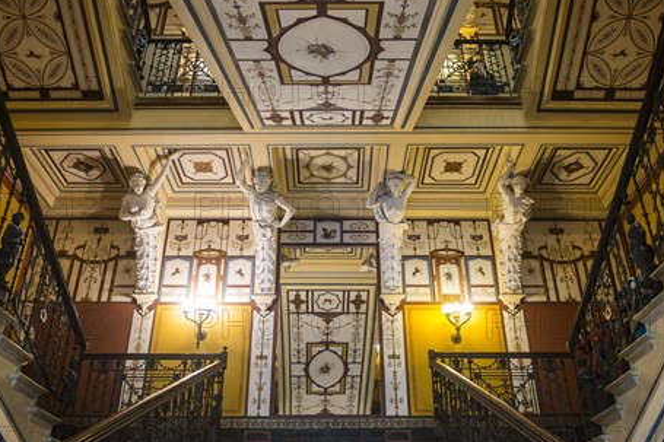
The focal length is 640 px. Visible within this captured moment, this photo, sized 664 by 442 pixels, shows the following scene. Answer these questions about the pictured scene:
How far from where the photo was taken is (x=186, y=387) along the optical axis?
4.43 meters

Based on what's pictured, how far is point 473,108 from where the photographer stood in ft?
25.0

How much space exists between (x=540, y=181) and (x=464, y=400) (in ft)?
16.7

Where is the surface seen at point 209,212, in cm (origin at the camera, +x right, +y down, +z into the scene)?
(-175, -12, 916)

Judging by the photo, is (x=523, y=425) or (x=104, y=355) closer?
(x=523, y=425)

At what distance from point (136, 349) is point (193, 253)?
1.53 m

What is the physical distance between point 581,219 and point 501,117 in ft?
8.19

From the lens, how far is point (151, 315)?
8350 mm

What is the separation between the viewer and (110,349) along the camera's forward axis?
8.17 meters

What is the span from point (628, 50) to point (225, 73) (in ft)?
14.1

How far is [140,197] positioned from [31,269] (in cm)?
326

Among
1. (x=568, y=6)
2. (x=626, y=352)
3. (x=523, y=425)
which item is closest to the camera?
(x=523, y=425)

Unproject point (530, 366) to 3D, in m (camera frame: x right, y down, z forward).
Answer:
(2.37, 1.75, 7.54)

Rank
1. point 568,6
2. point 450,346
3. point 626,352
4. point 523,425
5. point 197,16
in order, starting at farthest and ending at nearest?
point 450,346, point 568,6, point 197,16, point 626,352, point 523,425

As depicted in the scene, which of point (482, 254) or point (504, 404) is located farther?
point (482, 254)

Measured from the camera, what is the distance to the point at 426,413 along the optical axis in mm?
7643

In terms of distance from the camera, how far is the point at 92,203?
914 cm

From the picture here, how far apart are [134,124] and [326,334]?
6.12 metres

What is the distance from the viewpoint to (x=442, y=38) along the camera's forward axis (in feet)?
18.8

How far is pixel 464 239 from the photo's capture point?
8958 millimetres

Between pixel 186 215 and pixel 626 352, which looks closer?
pixel 626 352

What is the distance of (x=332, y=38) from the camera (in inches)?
232

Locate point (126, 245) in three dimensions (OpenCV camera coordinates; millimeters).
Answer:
(-2868, 349, 8907)
